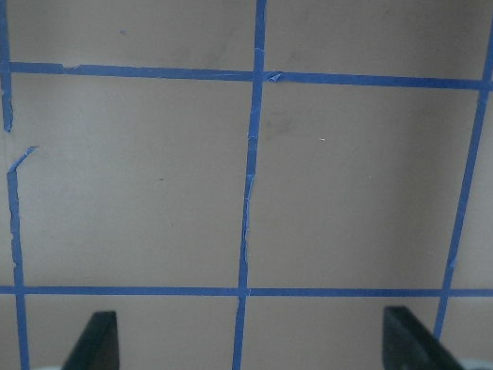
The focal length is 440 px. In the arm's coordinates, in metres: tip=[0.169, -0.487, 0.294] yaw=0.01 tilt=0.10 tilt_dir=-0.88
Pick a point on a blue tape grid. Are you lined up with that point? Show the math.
Blue tape grid: pixel (5, 67)
Spot straight below the gripper: (210, 166)
Gap right in the picture ≈ -0.194 m
Gap up in the picture ≈ 0.104 m
Picture right, in the arm's axes = (cos(yaw), sin(yaw)) = (cos(0.01), sin(0.01)) = (1.000, 0.010)
Picture up, in the arm's axes = (-sin(yaw), cos(yaw)) = (-0.010, 1.000)
Move = gap right * picture right + gap up * picture up = -0.194 * (1.000, 0.010) + 0.104 * (-0.010, 1.000) = (-0.195, 0.102) m
Target = tip + move = (0.169, -0.487) + (-0.195, 0.102) = (-0.026, -0.385) m
Length of the move = sqrt((-0.195)^2 + 0.102^2) = 0.220 m
Lined up (within 0.02 m)? 0.220 >= 0.02, so no
